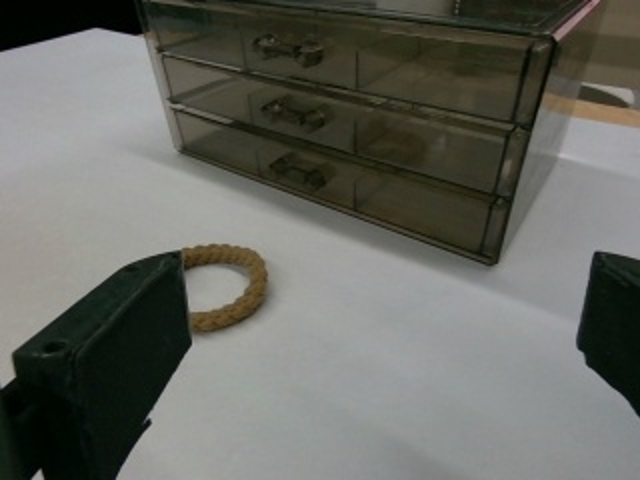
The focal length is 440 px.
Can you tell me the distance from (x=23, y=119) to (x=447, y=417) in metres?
0.421

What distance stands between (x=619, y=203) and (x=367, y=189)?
0.150 meters

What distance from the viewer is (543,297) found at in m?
0.190

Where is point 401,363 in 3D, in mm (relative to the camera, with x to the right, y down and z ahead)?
(32, 48, 168)

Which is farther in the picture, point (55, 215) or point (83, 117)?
point (83, 117)

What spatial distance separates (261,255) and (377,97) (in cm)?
9.6

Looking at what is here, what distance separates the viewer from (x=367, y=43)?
187 mm

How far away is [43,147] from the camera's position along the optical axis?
342 millimetres

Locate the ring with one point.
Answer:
(231,287)

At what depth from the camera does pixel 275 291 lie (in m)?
0.204

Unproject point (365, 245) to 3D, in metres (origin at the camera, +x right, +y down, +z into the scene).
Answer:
(0.024, 0.003, 0.225)

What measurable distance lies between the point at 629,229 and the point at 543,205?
0.045 m

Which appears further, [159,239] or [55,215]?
[55,215]

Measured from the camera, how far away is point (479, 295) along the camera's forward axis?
193 mm

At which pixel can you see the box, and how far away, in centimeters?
(361,121), 21.0 centimeters

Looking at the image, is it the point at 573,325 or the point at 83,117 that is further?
the point at 83,117

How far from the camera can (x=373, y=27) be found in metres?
0.182

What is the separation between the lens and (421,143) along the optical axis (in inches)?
7.73

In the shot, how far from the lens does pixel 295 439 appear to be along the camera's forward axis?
14.7cm
